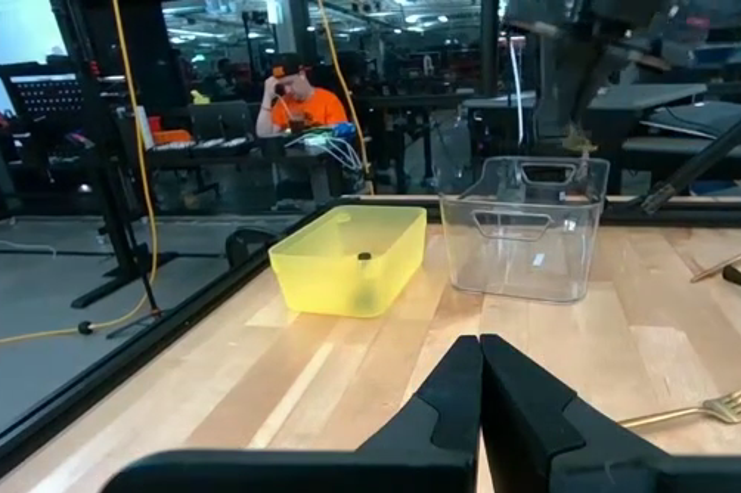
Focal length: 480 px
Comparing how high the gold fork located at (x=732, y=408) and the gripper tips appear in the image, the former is lower.
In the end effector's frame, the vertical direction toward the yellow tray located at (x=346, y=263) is down.
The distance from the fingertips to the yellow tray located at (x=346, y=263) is 37.0 centimeters.
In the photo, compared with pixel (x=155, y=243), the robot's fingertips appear lower.
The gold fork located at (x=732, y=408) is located 31.4 centimeters from the end effector's fingertips.
